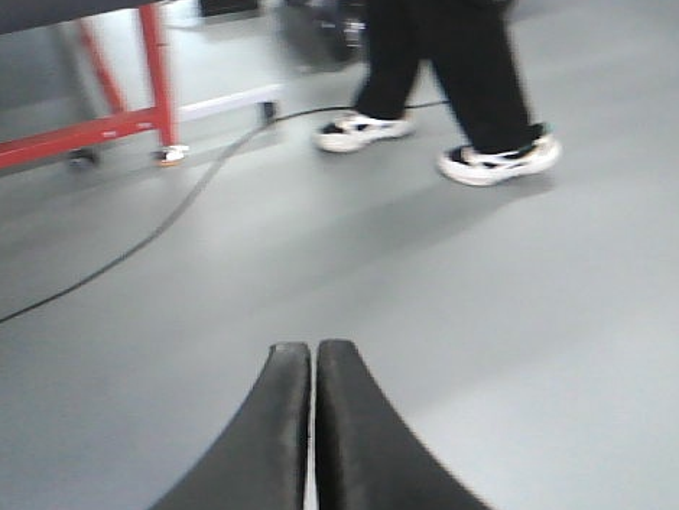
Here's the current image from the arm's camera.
**Work out how far pixel (x=29, y=461) is from the camera's viewpoint.**
~1.19 meters

**Work out how far pixel (x=308, y=187) is from the camera's viewpoint.**
~1.71 meters

**Work out how far pixel (x=502, y=344) is from the camera's viewpoint.**
~1.39 meters

**Work out how far pixel (x=94, y=344) is from the camera's viewpoint.**
~1.36 meters

**Work out how far pixel (x=226, y=52) is from the camera's viewpoint.**
~2.16 meters

**Work out how far pixel (x=409, y=396) is from the camera's viewpoint.**
~1.30 meters

